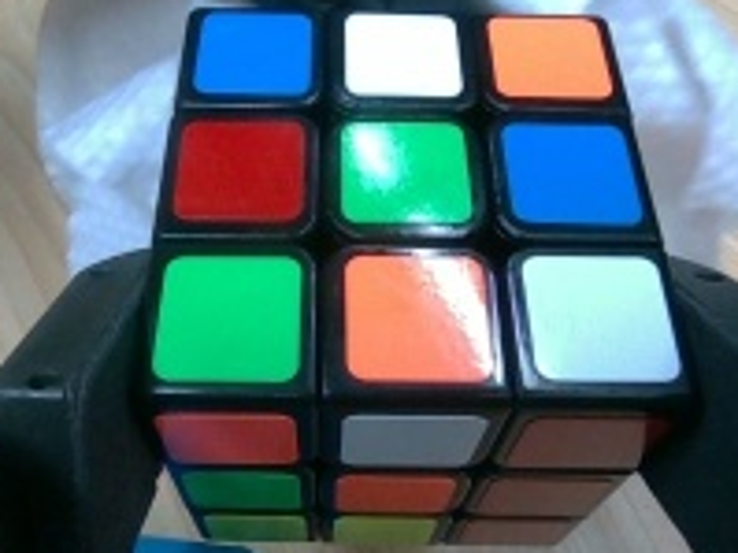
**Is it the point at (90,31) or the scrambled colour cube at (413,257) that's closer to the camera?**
scrambled colour cube at (413,257)

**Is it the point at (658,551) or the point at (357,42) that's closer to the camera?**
point at (357,42)

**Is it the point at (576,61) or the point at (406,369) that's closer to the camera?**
point at (406,369)

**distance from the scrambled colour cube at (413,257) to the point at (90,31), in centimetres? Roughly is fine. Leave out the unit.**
9

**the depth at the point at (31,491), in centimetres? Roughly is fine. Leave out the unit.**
6

